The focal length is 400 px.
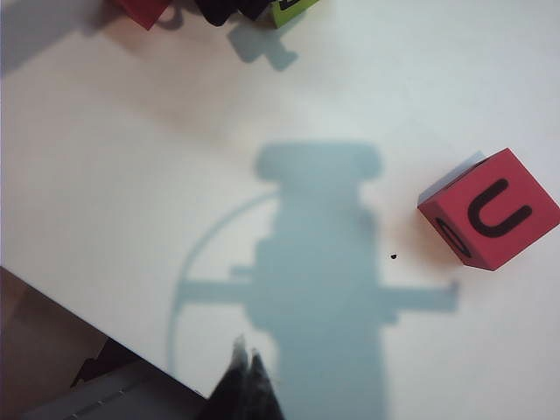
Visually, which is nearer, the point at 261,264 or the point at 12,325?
the point at 261,264

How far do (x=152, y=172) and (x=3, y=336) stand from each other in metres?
1.129

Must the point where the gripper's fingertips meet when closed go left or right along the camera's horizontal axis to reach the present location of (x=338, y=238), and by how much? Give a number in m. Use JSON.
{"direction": "right", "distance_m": 0.047}

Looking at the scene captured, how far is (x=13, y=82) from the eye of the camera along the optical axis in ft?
1.056

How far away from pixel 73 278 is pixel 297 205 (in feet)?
0.585

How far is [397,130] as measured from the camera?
28.4 centimetres

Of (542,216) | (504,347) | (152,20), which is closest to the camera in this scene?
(542,216)

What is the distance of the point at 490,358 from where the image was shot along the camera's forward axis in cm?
26.5

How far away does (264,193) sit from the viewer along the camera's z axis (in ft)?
0.954

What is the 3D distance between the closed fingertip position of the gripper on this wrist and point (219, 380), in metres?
0.210

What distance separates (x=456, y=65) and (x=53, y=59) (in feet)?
1.012

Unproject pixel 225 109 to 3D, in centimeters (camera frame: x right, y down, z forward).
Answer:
(-4.5, -7.4, 29.9)

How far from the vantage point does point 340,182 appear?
0.285m

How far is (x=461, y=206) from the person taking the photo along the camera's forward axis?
22.7cm

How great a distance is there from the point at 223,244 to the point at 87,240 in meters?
0.105

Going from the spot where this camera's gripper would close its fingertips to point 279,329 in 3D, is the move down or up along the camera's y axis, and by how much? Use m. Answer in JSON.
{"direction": "down", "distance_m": 0.048}

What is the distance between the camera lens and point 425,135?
28.1 centimetres

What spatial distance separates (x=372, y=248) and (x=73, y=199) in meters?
0.229

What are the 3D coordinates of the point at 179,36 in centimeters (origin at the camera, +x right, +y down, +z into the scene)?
(-8.1, -13.3, 30.8)

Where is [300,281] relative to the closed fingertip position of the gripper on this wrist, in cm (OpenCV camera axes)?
(2.0, 1.5, 18.7)

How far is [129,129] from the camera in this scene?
0.307 m

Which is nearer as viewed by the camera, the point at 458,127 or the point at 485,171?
the point at 485,171

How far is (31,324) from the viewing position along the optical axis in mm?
1103

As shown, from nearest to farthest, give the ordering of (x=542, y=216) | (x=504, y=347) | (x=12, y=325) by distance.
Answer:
(x=542, y=216)
(x=504, y=347)
(x=12, y=325)

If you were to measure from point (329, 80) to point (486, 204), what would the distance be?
5.49 inches

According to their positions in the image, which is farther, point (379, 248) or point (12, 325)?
point (12, 325)

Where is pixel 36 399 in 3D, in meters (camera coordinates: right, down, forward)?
(-0.680, 0.522, 1.087)
